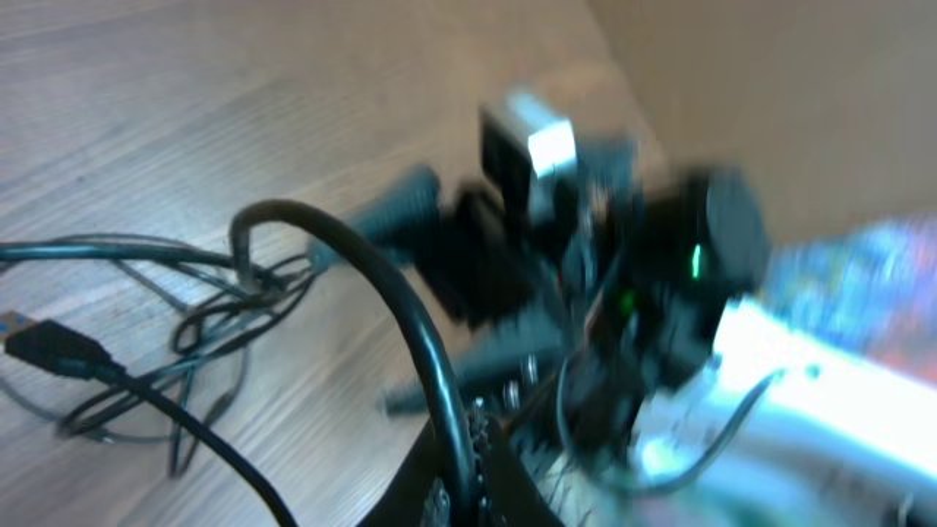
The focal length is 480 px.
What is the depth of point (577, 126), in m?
0.785
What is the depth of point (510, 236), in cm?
24.4
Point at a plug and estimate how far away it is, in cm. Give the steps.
Location: (47, 344)
Endpoints: (49, 372), (68, 328)
Span in pixels = sqrt((68 - 49)**2 + (372 - 328)**2) = 48 px
True span ~ 3.6 cm
Distance from the camera = focal length * true span / span in pixels = 480 * 3.6 / 48 = 36.0 cm
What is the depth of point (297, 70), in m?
0.533
